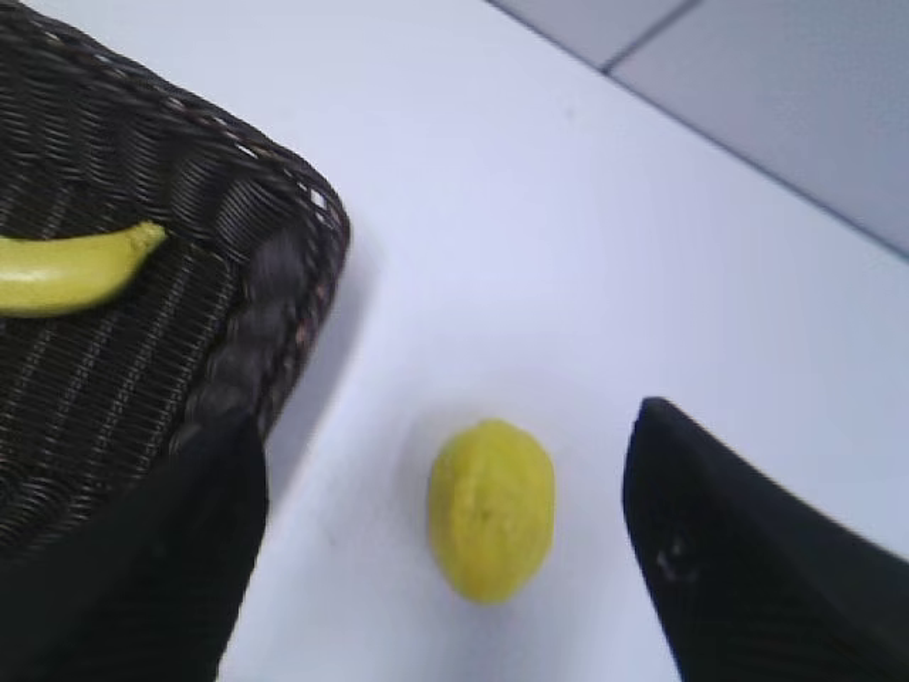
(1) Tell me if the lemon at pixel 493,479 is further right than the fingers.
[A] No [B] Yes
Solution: B
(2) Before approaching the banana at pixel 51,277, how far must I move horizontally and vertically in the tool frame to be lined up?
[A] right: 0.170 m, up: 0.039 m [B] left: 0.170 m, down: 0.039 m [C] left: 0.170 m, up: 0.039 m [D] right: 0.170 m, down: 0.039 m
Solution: B
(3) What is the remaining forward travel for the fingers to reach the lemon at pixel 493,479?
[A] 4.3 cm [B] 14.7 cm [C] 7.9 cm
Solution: B
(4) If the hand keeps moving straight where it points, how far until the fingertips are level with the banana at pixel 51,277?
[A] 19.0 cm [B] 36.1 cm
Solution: A
